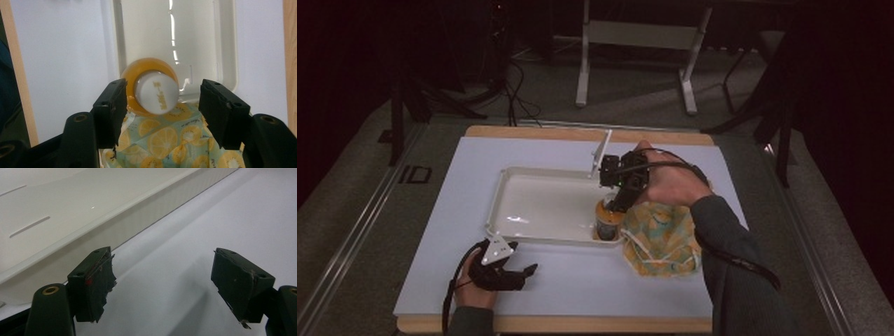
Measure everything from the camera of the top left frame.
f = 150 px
Which one is deeper in the image, the point at (183, 115) or the point at (11, 102)? -> The point at (11, 102)
Which one is deeper in the image, the point at (159, 160) or the point at (284, 92)? -> The point at (284, 92)
Find the real distance, not the image one, between the point at (11, 102) and the point at (262, 98). -> 51.9cm
Distance of the point at (159, 160) relative to the point at (183, 115)? -> 11.7cm
What's the length of the vector from the point at (278, 30) to the point at (283, 76)? -> 9.8cm
how far away is the point at (278, 30) from the camera in this shot -> 31.3cm
